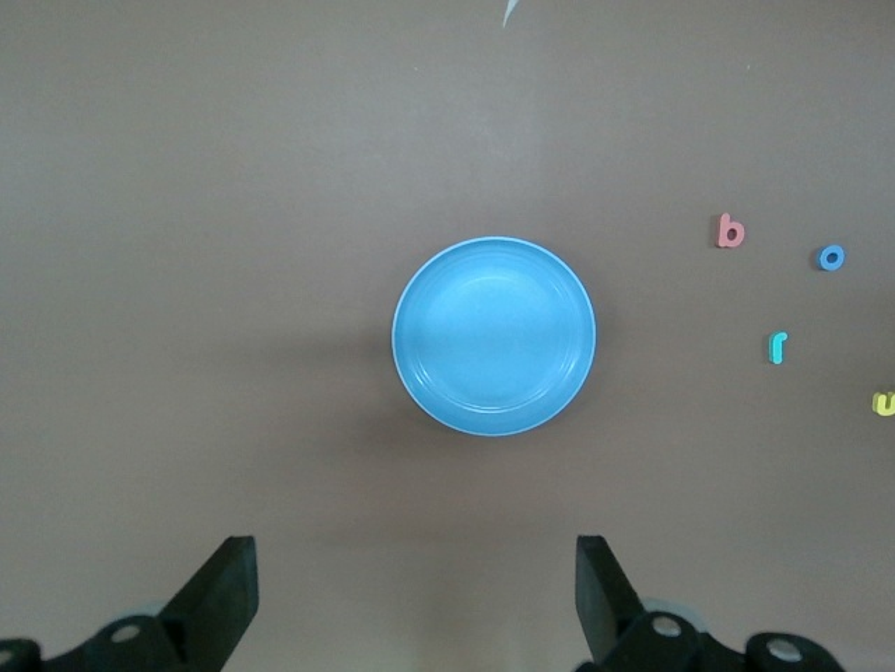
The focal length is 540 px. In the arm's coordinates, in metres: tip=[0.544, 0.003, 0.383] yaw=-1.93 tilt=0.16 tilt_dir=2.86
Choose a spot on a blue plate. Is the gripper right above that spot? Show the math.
Blue plate: at (492, 338)
Spot straight below the gripper: (436, 311)
Error right in the image ≈ 0.056 m
Error up in the image ≈ -0.028 m
Image right, in the arm's axes = (cos(yaw), sin(yaw)) = (cos(-1.93), sin(-1.93)) = (-0.352, -0.936)
Image up, in the arm's axes = (-sin(yaw), cos(yaw)) = (0.936, -0.352)
Move = error right × image right + error up × image up = 0.056 × (-0.352, -0.936) + (-0.028) × (0.936, -0.352) = (-0.046, -0.043) m
New position = tip + move = (0.544, 0.003) + (-0.046, -0.043) = (0.498, -0.040) m
Length of the move = √((-0.046)² + (-0.043)²) = 0.063 m
Lined up (within 0.02 m)? 0.063 ≥ 0.02, so no
